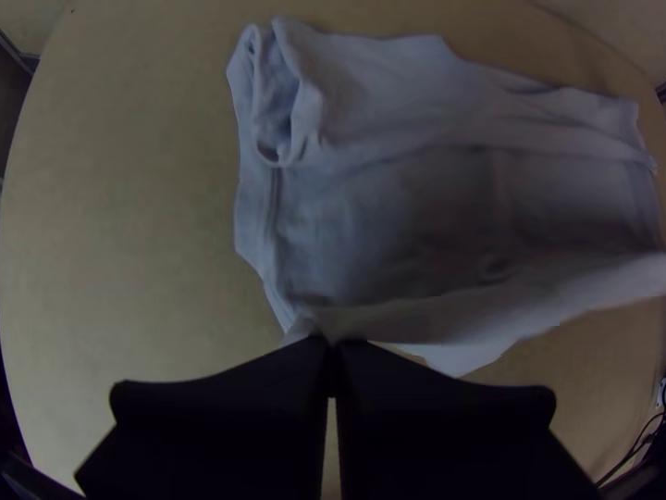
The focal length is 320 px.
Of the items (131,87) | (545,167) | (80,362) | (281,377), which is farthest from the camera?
(545,167)

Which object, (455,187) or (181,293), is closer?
(181,293)

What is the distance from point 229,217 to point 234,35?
0.192m

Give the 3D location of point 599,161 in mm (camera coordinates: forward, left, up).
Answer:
(275, -323, 109)

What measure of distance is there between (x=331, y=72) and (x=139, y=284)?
23.0 cm

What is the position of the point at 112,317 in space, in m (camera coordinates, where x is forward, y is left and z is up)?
(0.205, 0.174, -0.052)

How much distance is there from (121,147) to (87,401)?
0.223m

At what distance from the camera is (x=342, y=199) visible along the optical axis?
0.227 meters

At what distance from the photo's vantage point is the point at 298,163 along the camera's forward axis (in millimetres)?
222

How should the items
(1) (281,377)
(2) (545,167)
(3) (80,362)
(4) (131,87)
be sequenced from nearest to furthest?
(1) (281,377) < (3) (80,362) < (4) (131,87) < (2) (545,167)

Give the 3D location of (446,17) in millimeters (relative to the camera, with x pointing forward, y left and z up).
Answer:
(301, -141, 290)

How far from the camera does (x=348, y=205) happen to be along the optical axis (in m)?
0.227

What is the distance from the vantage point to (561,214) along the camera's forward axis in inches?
10.31

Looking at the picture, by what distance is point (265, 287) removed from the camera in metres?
0.222

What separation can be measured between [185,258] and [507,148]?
29.7cm

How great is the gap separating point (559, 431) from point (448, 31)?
0.473m

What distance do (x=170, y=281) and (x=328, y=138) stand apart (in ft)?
0.519

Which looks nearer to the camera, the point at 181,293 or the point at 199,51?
the point at 181,293

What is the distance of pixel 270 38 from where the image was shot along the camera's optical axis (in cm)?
23.0

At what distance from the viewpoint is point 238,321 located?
21.9 cm

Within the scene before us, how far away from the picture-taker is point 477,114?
0.260 m

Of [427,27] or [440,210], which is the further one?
[427,27]

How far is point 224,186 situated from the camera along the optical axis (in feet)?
0.765
